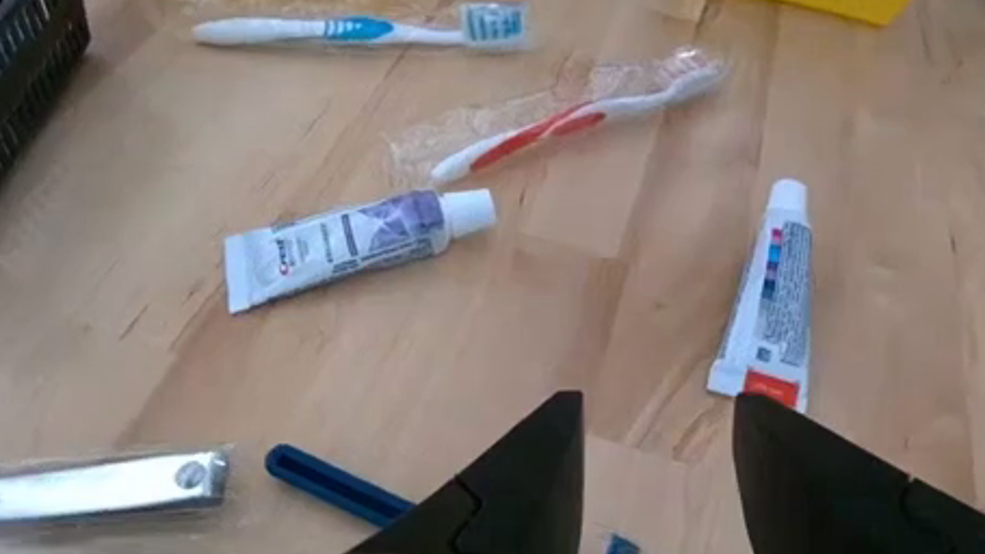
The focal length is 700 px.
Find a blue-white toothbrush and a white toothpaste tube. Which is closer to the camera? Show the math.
Blue-white toothbrush: at (490, 29), depth ≈ 34.7 cm
White toothpaste tube: at (282, 258), depth ≈ 25.4 cm
Comparison: 25.4 < 34.7
Answer: white toothpaste tube
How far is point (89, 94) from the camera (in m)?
0.302
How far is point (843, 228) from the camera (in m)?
0.314
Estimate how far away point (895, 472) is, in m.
0.076
